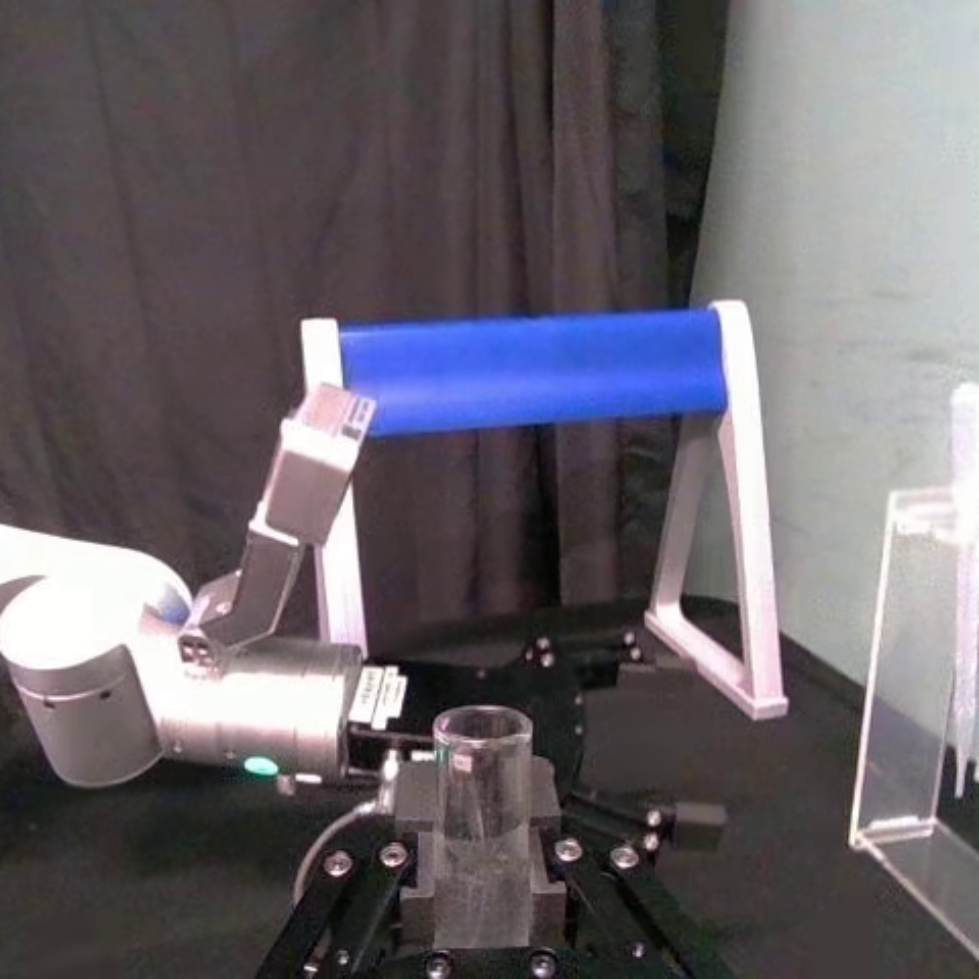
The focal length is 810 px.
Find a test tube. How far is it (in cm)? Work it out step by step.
Position in the image: (502, 912)
Opposite edges: (435, 827), (529, 827)
Size in the image = 529 − 435 = 94 px
Real size ≈ 1.7 cm
Distance from the camera = focal length × real size ÷ size in the image = 810 × 1.7 ÷ 94 = 14.6 cm
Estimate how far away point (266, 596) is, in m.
0.294
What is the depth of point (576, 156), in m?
0.807
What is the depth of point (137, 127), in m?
1.096
